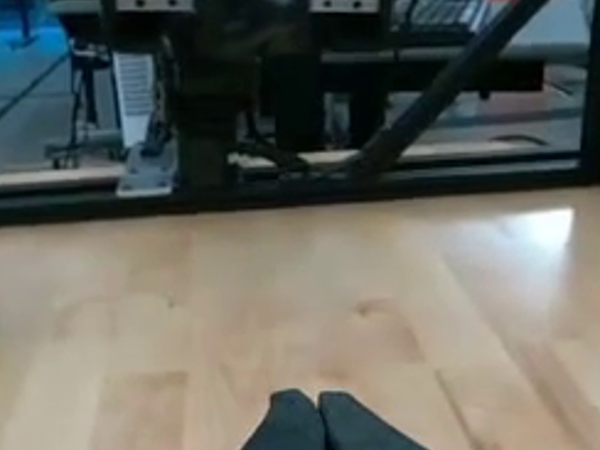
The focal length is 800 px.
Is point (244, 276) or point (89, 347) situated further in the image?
point (244, 276)

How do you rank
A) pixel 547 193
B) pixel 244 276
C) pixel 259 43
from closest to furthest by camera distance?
pixel 259 43
pixel 244 276
pixel 547 193

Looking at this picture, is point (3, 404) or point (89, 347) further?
point (89, 347)

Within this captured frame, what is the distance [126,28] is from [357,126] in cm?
74.3

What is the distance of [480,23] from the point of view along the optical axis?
119.9 centimetres

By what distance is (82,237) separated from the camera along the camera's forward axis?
0.680 metres

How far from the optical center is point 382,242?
65.2 cm

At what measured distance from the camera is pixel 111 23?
0.505 m

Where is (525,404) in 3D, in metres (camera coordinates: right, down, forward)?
(0.118, 0.095, 0.423)

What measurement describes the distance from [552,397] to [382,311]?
13.6cm

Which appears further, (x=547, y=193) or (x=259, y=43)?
(x=547, y=193)

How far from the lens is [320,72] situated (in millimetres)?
1176

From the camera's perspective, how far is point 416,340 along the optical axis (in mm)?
492

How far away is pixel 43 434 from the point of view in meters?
0.406

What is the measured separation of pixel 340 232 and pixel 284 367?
22.6 centimetres

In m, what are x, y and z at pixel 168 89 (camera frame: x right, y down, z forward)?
(-0.114, -0.115, 0.695)

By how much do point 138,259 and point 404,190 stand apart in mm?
261

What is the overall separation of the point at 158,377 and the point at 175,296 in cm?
11.2

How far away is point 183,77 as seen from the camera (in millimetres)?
684

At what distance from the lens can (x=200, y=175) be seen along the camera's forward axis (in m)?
0.729

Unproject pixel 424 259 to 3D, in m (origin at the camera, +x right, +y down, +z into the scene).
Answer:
(0.093, 0.027, 0.616)

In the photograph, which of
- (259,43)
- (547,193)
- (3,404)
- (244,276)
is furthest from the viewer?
(547,193)

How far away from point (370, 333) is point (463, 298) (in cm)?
8.1
